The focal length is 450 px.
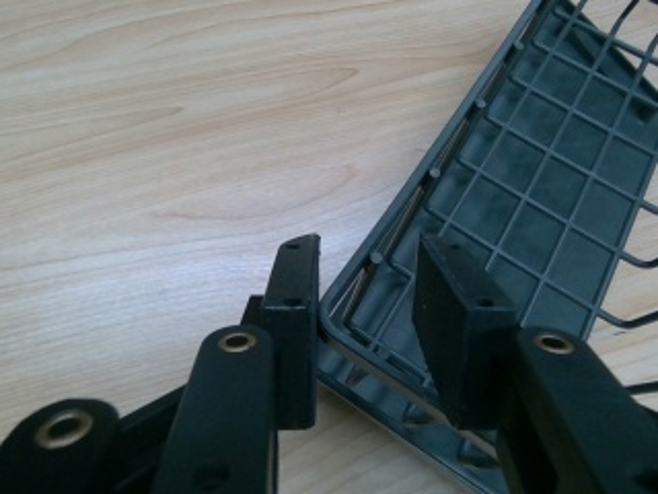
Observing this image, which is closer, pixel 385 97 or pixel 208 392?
pixel 208 392

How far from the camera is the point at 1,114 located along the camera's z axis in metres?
0.220

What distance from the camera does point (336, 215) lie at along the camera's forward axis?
216mm

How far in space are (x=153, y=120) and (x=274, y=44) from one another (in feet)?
0.275

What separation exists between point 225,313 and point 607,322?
0.578 feet

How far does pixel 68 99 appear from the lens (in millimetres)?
228

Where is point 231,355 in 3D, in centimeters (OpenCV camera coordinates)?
(-1.5, 1.7, 6.8)

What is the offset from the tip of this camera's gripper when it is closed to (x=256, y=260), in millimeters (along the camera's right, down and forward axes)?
(-42, -1, 89)

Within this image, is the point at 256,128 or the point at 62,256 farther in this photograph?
the point at 256,128

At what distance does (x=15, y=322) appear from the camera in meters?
0.181

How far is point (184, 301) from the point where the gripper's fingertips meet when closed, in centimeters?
10.7

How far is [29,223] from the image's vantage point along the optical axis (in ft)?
0.652

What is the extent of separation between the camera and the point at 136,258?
7.77 inches

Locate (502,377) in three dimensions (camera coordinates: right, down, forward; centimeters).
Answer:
(2.9, 2.2, 7.5)

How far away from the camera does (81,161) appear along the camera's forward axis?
21.4 centimetres

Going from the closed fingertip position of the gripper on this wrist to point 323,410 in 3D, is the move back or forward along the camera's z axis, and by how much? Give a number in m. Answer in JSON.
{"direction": "forward", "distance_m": 0.066}

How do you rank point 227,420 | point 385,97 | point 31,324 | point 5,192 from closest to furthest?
point 227,420 → point 31,324 → point 5,192 → point 385,97

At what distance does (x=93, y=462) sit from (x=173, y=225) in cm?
16.4

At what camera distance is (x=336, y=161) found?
22.8 centimetres

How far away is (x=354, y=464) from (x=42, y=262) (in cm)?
15.7

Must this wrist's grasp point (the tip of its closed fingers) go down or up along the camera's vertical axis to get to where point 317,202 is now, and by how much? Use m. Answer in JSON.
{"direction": "up", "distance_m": 0.029}

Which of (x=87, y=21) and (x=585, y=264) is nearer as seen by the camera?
(x=585, y=264)

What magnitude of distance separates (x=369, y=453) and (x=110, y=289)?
128mm

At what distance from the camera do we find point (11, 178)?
20.7cm

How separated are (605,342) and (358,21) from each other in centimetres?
22.1

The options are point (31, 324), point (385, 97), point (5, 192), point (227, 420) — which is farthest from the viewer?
point (385, 97)

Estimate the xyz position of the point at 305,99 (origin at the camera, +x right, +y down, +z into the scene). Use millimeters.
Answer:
(-13, -80, 243)
